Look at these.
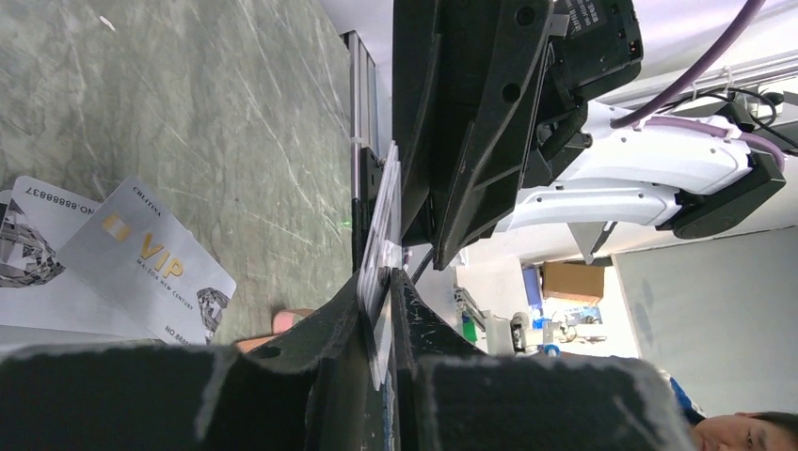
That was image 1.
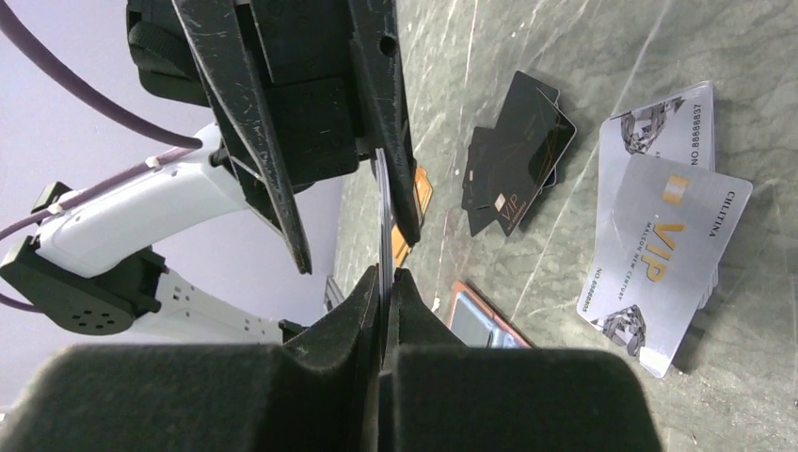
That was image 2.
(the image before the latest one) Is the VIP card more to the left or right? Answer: left
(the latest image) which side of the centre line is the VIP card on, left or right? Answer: right
